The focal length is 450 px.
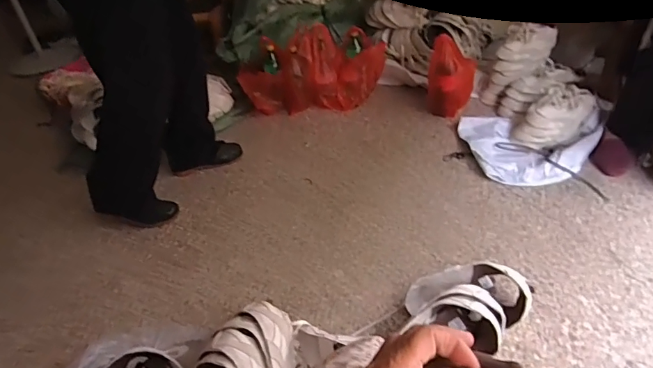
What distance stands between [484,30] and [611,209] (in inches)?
43.94

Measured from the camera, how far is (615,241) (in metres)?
1.079

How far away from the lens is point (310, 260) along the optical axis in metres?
1.112

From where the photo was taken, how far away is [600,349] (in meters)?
0.862

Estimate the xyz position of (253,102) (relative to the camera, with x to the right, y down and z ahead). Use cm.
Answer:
(-28.3, -31.5, 172.0)

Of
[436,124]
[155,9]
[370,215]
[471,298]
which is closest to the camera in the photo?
[471,298]

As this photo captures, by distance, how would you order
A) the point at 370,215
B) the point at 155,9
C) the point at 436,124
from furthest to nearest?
the point at 436,124, the point at 370,215, the point at 155,9

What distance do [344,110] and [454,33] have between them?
57.1 centimetres

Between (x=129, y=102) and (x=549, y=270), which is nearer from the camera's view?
(x=549, y=270)

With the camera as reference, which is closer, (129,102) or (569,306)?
(569,306)

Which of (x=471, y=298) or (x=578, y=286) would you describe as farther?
(x=578, y=286)

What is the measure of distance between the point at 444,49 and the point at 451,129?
0.263m

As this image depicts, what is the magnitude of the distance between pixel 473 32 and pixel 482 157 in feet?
2.307

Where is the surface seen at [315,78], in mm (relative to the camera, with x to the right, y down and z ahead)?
(-41, -396, 1678)

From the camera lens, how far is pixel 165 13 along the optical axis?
1.101 m

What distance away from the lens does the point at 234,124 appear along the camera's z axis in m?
1.666

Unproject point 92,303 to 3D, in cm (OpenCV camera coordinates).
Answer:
(-54.9, 28.0, 104.6)

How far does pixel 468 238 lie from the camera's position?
112.7cm

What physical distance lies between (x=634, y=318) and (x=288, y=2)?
1.556 m

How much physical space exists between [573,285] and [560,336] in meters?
0.153

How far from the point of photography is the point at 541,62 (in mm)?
1562

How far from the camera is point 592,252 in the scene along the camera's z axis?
1058 mm

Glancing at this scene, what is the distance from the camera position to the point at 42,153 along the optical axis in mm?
1523
